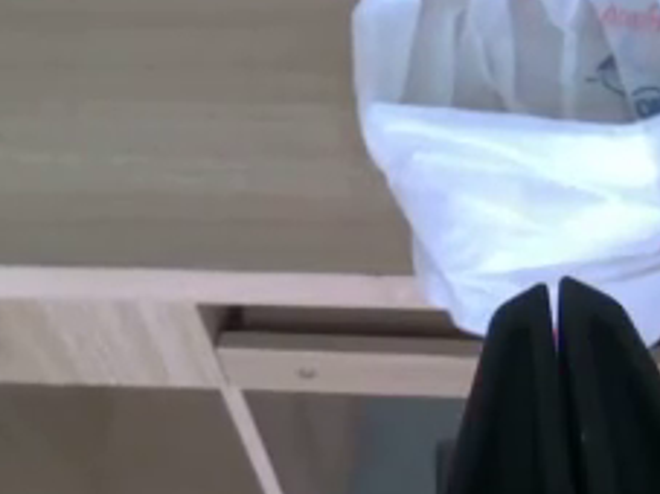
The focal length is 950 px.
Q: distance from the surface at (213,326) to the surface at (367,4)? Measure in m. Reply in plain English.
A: Around 0.223 m.
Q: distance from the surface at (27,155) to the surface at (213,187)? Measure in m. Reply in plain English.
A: Around 0.113 m.
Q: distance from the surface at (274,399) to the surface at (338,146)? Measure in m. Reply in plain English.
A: Around 0.262 m.
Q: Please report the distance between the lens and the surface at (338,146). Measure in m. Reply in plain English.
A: Approximately 0.573 m.
